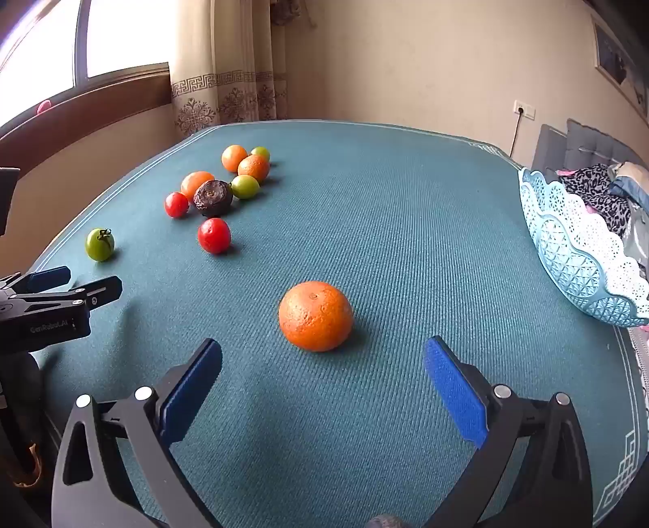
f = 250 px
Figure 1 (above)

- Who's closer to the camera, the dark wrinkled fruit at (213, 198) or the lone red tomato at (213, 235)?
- the lone red tomato
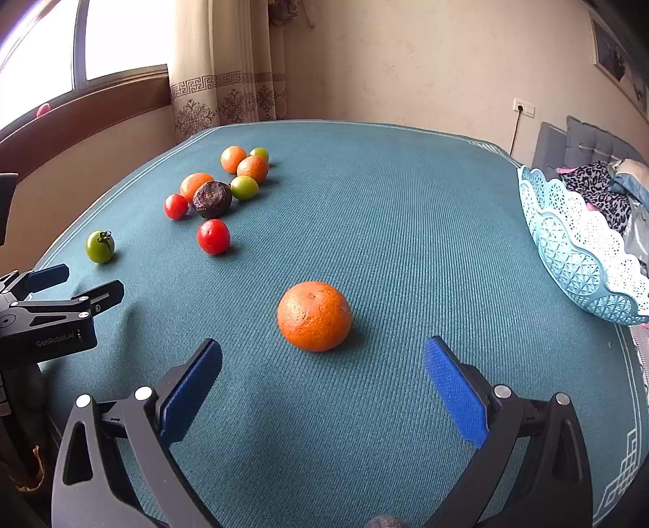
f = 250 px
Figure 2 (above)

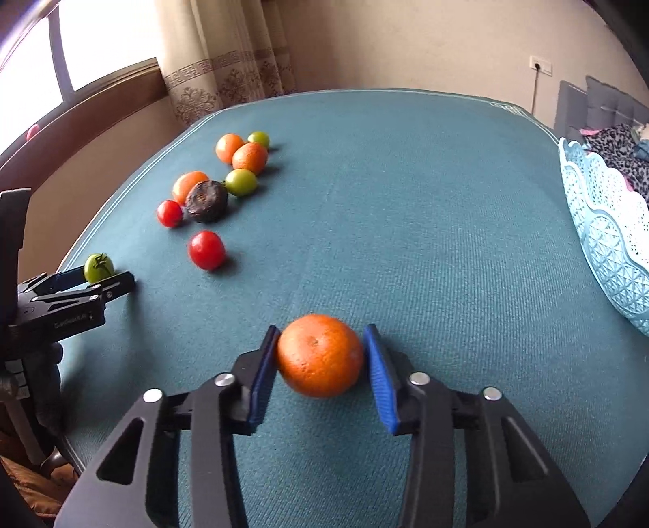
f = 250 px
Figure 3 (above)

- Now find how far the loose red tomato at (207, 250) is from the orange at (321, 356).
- 0.115 m
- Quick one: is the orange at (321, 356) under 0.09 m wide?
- yes
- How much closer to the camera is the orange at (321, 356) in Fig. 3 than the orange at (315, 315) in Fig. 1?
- 0.024 m
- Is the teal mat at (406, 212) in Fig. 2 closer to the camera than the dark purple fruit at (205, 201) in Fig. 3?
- no
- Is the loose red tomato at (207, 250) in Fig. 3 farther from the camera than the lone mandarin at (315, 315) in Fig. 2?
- yes
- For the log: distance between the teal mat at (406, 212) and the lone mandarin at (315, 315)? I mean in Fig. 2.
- 0.167 m
